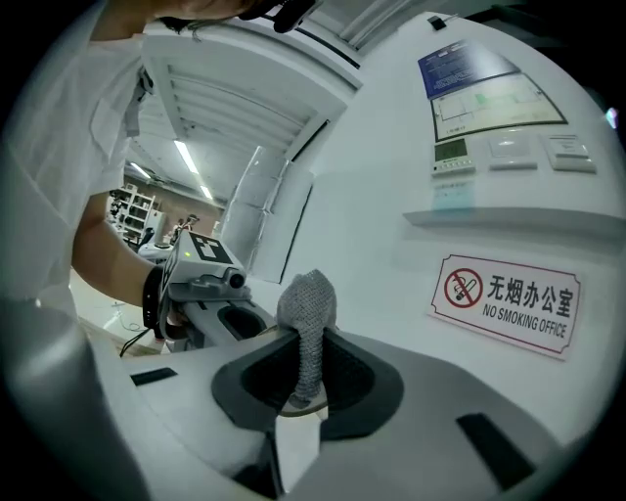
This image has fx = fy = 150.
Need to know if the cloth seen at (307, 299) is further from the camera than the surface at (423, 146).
No

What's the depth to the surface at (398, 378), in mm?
44 millimeters

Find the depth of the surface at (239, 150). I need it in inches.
81.4 inches

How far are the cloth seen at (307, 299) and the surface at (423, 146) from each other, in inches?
16.5 inches

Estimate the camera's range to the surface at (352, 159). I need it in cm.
59.0 centimeters

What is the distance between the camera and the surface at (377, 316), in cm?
29.7 centimeters

